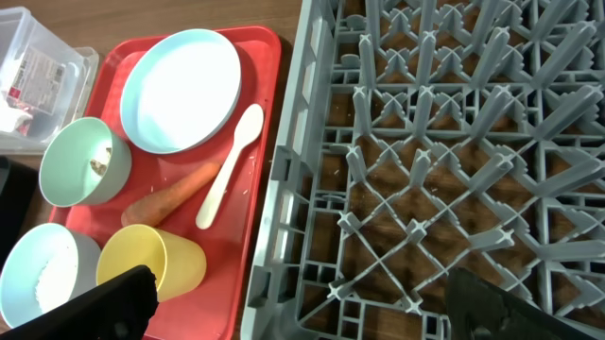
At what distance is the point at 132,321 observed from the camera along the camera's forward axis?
0.08 meters

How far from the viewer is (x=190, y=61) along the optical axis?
0.43 m

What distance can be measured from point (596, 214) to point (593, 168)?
0.261ft

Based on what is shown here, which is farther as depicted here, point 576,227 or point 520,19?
point 520,19

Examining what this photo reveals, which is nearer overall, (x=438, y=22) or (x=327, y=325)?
(x=327, y=325)

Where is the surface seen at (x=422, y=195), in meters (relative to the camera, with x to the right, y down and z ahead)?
(0.119, 0.026, 0.297)

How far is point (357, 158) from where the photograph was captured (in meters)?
0.24

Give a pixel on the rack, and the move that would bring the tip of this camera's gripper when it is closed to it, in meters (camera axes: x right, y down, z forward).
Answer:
[426,161], offset (0.094, -0.040, 0.131)

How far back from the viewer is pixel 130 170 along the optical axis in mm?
410

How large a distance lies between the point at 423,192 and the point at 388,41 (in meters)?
0.18

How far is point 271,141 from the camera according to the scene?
358 mm

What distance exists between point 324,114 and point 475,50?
0.561 ft

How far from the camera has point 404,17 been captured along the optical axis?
332mm

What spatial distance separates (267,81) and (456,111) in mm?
219

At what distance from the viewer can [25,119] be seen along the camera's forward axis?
42.3 centimetres

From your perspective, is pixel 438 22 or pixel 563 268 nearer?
pixel 563 268

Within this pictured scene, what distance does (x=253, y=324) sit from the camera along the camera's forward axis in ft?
0.71

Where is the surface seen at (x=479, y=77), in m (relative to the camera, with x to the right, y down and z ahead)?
(0.171, -0.087, 0.288)
